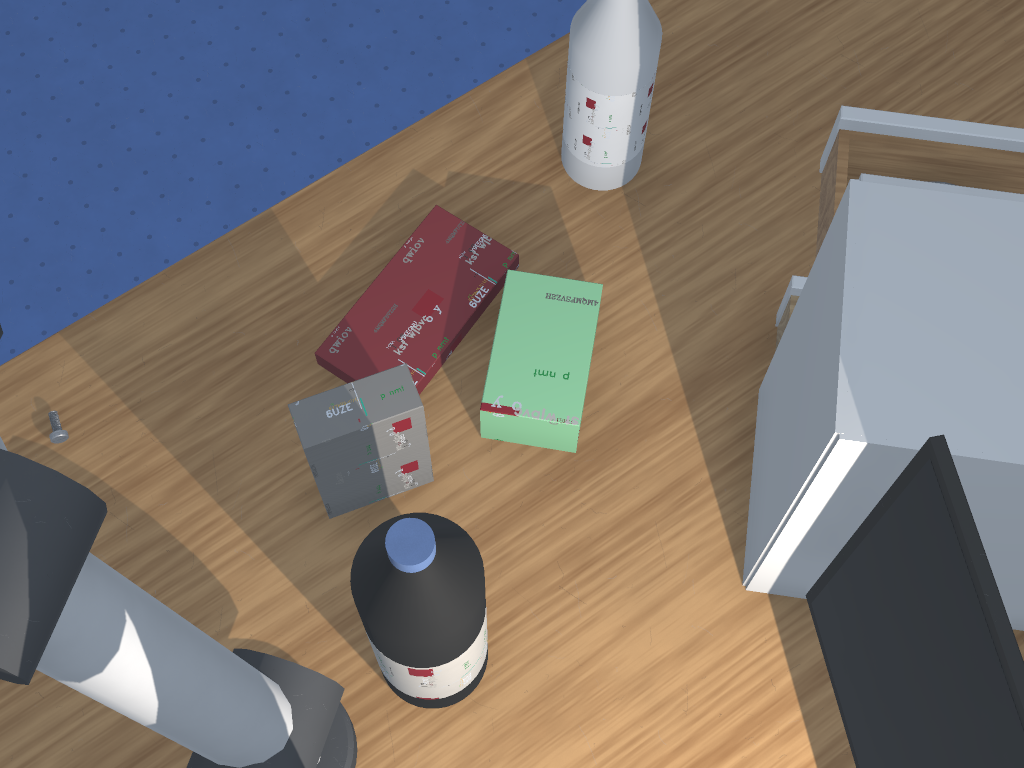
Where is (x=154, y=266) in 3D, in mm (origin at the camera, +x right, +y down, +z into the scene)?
(-538, -177, 2073)

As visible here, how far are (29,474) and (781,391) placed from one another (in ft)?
1.97

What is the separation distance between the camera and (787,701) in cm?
110.2

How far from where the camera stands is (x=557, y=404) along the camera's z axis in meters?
1.14

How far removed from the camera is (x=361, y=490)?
1.13 meters

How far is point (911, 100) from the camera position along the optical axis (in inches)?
52.44

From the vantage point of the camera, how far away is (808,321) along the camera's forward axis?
98.4 cm

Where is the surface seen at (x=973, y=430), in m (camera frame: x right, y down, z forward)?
(0.276, 0.028, 0.824)

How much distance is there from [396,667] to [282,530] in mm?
227

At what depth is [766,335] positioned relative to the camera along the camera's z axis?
1.23 meters

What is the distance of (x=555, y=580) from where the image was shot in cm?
114.1

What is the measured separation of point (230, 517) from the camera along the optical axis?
1.16 metres

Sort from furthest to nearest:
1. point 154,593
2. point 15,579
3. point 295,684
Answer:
point 154,593
point 295,684
point 15,579

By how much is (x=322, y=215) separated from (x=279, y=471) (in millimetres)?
253

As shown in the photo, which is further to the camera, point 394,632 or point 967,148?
point 967,148

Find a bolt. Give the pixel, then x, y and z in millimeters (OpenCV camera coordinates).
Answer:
(57,429), at (-389, 39, 1180)

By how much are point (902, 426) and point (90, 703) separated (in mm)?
672

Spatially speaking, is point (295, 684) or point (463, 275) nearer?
point (295, 684)
